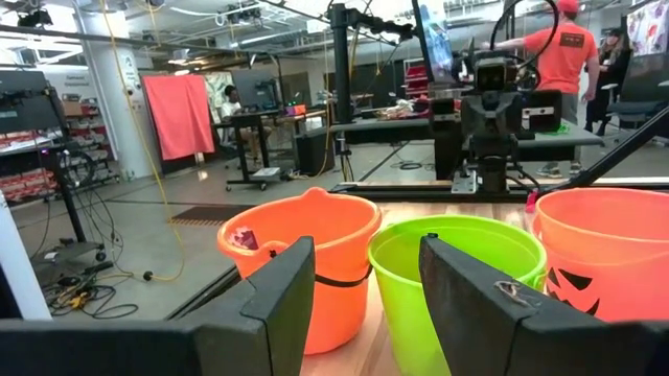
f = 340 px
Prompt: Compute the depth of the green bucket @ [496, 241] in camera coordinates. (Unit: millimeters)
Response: 335 mm

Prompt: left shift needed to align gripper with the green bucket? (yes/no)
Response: No

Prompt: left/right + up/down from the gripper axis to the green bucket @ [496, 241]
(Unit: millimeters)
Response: 147 mm right, 106 mm down

